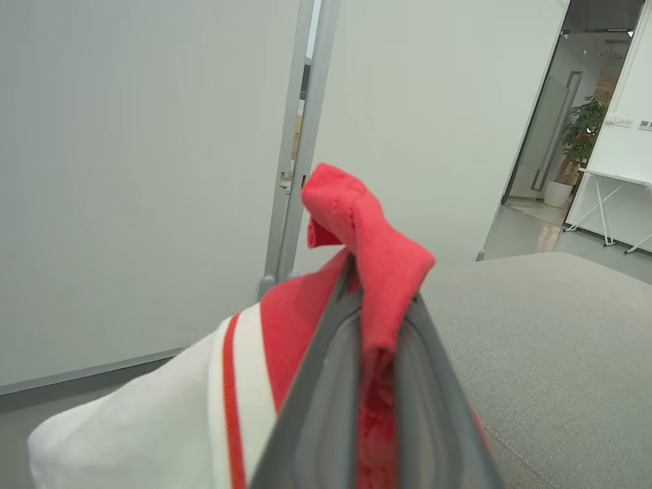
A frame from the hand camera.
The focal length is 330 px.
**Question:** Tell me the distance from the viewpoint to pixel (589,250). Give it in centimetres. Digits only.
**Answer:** 283.9

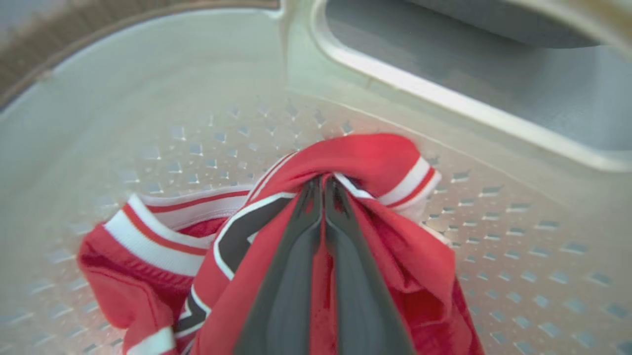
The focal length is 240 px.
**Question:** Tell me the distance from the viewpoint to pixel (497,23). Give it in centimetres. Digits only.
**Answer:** 19.5

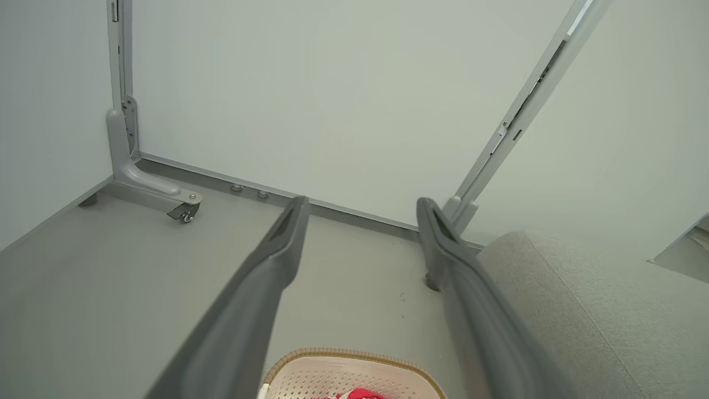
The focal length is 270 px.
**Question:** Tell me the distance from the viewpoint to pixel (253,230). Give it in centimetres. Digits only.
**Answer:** 77.7

